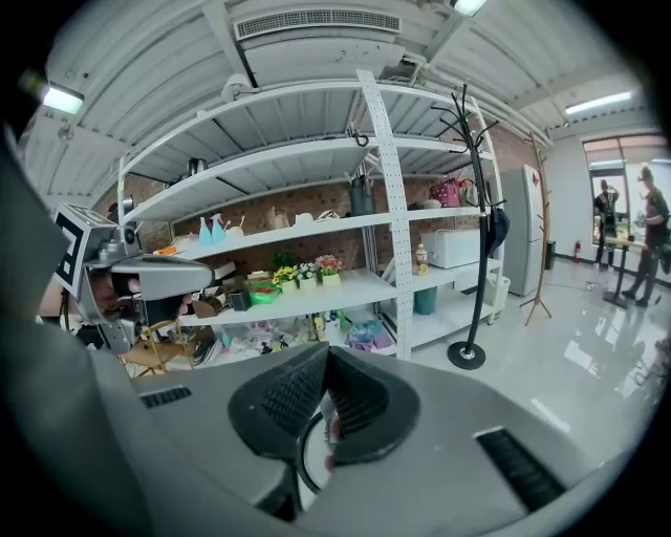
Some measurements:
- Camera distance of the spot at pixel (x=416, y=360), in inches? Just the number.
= 38.9
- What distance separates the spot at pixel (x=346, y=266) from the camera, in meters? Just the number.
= 1.491
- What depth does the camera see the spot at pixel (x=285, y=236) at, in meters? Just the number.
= 0.754
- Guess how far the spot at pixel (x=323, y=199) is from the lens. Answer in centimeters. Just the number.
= 133.9
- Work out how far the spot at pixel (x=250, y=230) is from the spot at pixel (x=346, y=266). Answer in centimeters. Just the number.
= 97.2
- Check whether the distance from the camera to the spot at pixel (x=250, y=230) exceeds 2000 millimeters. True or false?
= False
